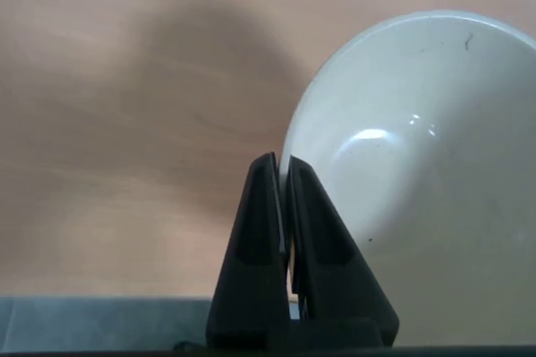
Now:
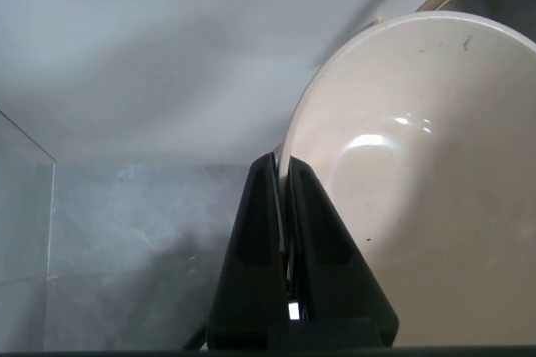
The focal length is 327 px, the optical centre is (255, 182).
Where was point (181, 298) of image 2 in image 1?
out of view
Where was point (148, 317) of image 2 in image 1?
out of view
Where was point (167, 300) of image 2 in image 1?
out of view
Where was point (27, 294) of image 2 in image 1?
out of view
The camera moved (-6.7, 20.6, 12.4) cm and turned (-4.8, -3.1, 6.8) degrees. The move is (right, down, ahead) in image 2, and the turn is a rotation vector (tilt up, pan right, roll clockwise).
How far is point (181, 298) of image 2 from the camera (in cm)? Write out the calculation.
In image 1: out of view, so can't triangulate
Estimated depth ≈ 68.8 cm
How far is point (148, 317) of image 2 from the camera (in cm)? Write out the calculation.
In image 1: out of view, so can't triangulate
Estimated depth ≈ 66.3 cm
